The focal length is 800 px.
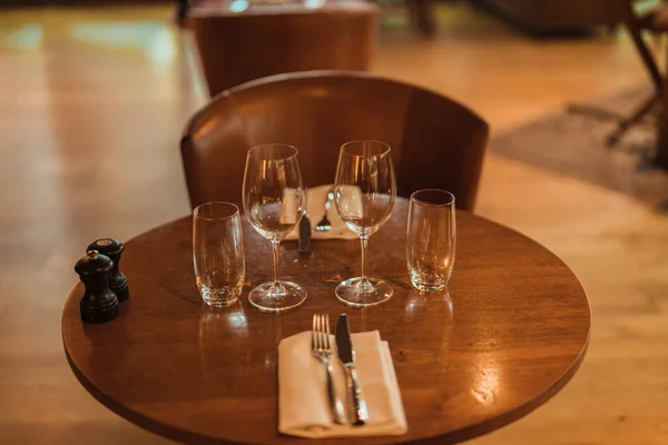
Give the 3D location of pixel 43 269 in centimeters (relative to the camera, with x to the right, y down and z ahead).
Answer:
(-102, 17, 279)

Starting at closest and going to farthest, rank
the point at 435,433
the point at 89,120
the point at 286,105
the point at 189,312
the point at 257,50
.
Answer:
the point at 435,433 → the point at 189,312 → the point at 286,105 → the point at 257,50 → the point at 89,120

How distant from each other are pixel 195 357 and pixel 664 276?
2.12 meters

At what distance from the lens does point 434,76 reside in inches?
210

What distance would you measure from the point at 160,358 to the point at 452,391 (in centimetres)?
40

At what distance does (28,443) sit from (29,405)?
156mm

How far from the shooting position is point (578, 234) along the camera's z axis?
3076 mm

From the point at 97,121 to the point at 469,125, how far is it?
10.1 feet

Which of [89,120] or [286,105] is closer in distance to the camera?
[286,105]

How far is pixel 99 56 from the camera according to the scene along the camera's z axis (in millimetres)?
5836

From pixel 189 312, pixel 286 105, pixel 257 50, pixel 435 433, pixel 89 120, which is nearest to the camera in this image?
pixel 435 433

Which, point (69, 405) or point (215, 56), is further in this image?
point (215, 56)

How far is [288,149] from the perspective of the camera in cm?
139

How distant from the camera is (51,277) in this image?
2740mm

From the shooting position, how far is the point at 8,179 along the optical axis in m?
3.62

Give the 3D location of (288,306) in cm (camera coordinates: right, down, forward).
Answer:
(-7, 13, 122)

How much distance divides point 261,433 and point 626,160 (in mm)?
3274

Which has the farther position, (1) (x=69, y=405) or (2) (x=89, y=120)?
(2) (x=89, y=120)

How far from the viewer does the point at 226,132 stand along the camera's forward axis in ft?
5.98

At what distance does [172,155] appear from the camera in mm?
3924

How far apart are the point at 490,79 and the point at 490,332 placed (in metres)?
4.31

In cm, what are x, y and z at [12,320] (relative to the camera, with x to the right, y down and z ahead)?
(-100, 31, 248)

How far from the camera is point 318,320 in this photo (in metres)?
1.15
